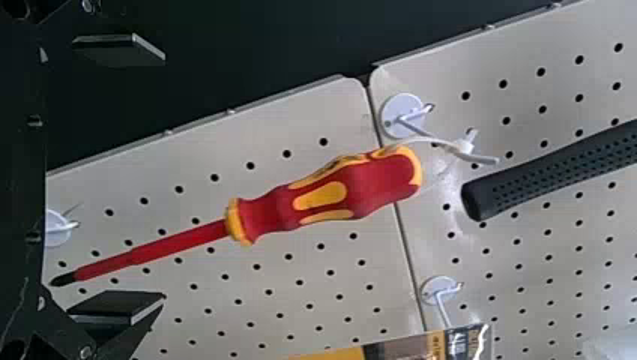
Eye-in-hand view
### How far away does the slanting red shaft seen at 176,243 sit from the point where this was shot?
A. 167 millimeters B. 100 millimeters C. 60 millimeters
A.

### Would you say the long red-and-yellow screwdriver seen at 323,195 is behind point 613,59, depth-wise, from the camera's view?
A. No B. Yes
A.

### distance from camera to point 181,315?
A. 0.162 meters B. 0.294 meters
B.

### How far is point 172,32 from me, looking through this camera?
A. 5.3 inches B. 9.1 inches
B.

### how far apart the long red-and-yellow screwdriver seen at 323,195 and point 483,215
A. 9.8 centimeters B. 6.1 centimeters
A.

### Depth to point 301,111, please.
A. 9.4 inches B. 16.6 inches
A.

